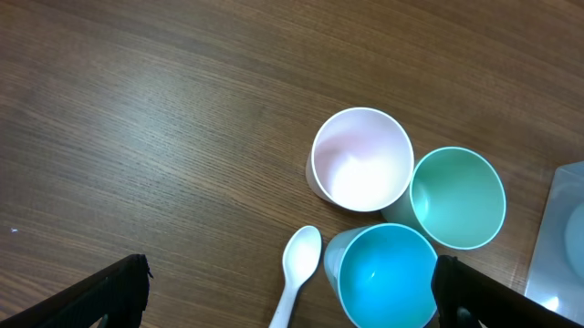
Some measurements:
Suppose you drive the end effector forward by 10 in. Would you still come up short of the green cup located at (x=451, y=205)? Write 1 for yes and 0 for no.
0

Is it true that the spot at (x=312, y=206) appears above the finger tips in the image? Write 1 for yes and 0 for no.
1

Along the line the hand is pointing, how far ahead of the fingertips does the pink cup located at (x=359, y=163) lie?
188 mm

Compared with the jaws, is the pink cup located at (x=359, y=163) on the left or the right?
Right

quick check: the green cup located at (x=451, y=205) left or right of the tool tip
Right

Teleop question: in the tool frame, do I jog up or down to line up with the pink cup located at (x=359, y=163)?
Down

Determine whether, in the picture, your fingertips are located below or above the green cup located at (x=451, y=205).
Below

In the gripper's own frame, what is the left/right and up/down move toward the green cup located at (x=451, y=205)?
143 mm right / 77 mm down

